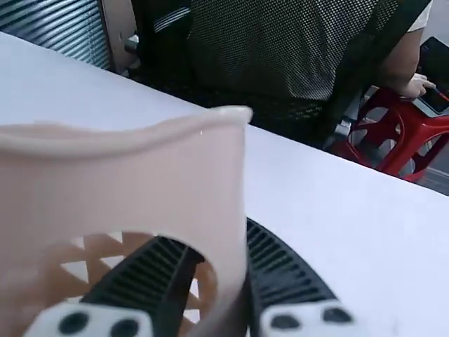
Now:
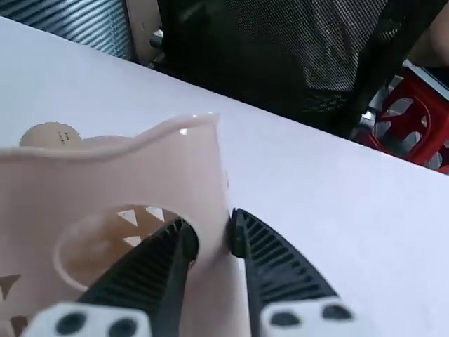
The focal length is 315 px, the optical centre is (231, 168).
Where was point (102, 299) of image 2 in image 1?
on the gripper
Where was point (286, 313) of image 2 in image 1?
on the gripper
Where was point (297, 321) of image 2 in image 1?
on the gripper
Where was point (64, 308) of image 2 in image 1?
on the gripper
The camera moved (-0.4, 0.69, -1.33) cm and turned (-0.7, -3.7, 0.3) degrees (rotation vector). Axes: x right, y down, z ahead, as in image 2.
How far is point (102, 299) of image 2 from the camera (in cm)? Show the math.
Same point in image 1: it moves with the camera, so can't triangulate
Depth by eye ≈ 8.1 cm
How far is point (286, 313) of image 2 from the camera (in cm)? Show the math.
Same point in image 1: it moves with the camera, so can't triangulate
Depth by eye ≈ 7.6 cm
